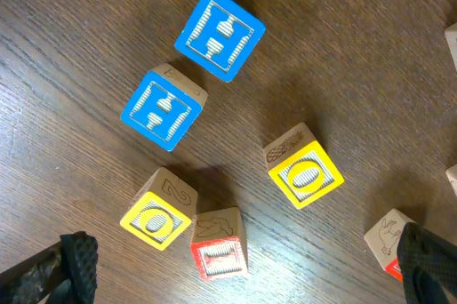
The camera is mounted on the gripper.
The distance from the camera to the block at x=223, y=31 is 12.5 cm.
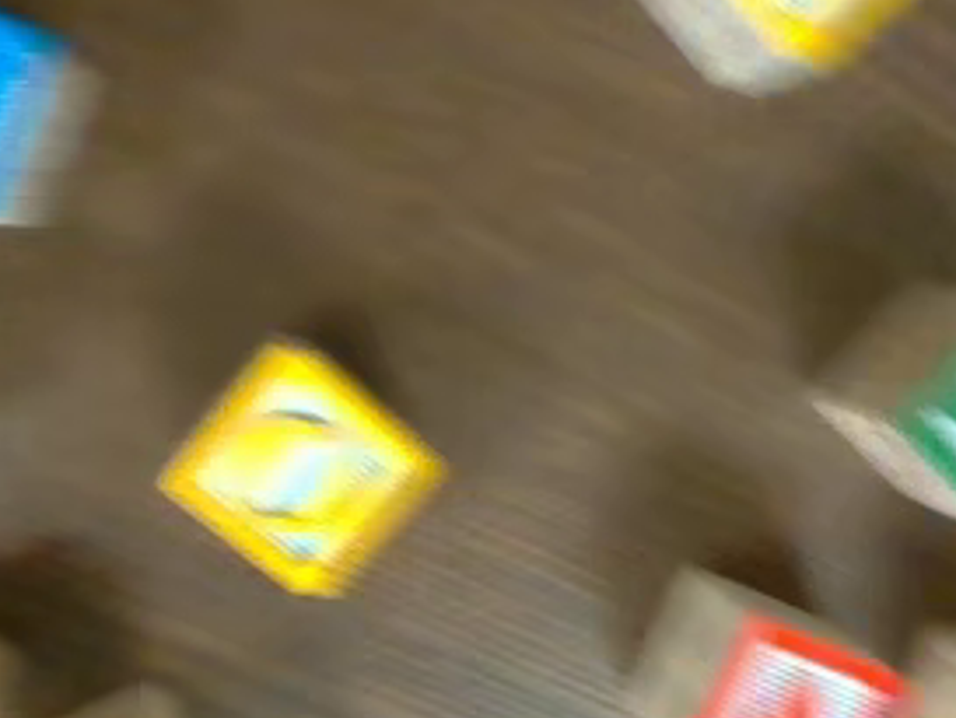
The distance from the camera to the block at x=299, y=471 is 18.3 cm.
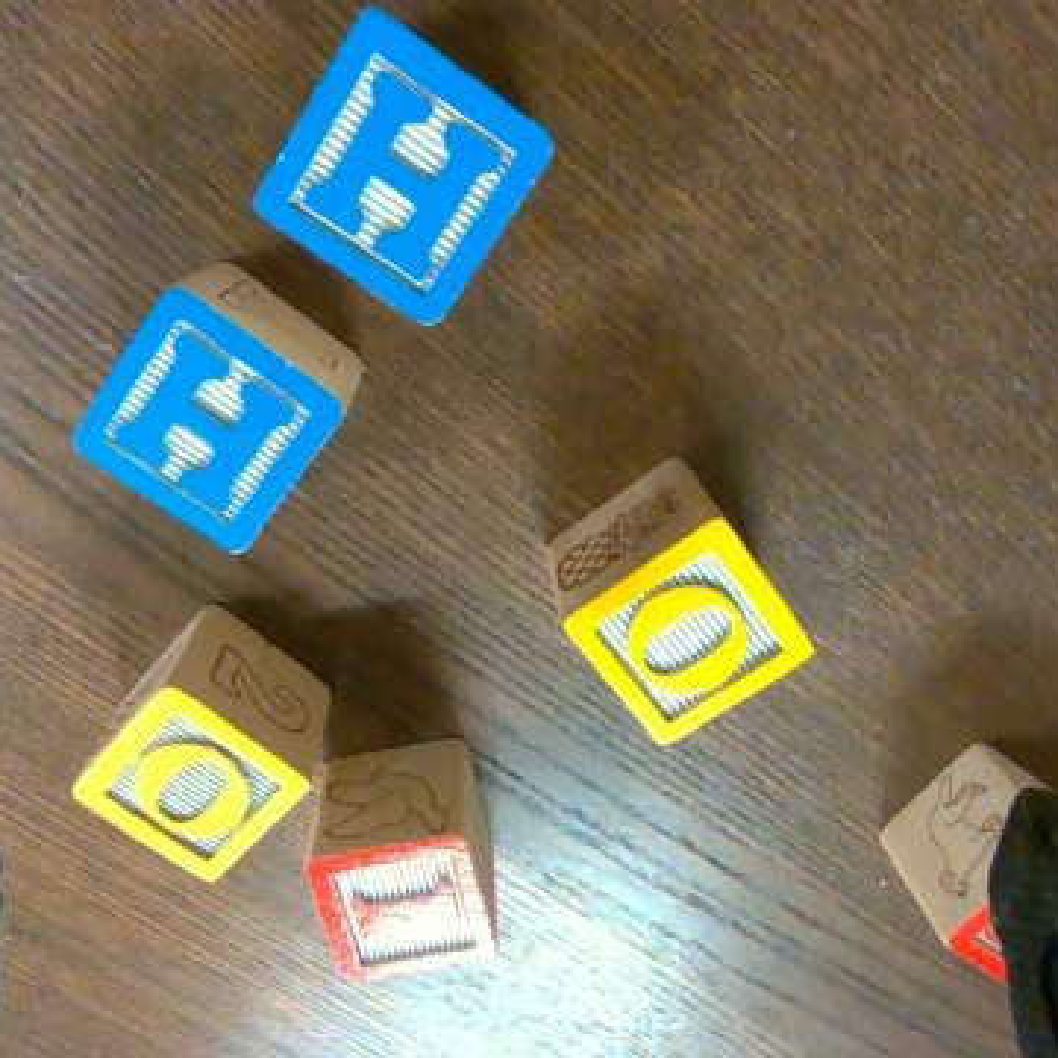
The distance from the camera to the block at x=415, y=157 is 12.5 cm.
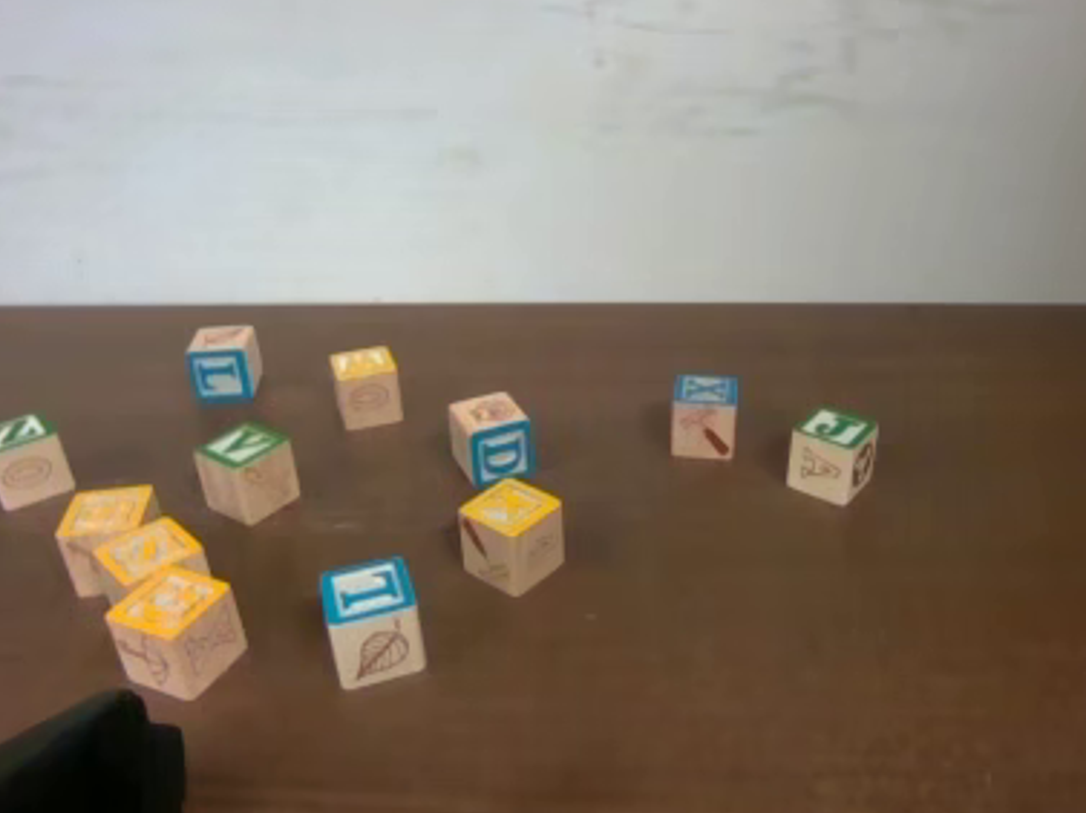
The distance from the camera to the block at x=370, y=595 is 32.7 cm.
